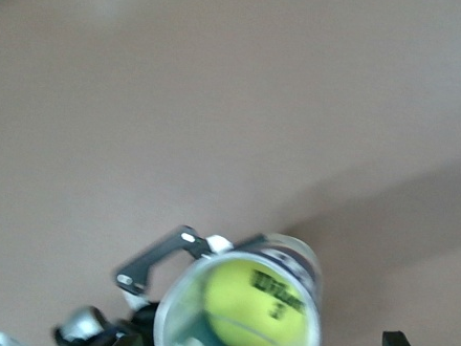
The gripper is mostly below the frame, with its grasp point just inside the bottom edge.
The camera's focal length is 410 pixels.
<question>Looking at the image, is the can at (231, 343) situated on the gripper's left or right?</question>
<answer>left</answer>
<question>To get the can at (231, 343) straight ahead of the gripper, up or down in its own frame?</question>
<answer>down</answer>
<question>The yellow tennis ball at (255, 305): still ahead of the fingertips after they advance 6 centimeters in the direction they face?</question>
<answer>no</answer>
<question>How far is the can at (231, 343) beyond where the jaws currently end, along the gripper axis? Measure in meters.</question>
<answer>roughly 0.052 meters</answer>
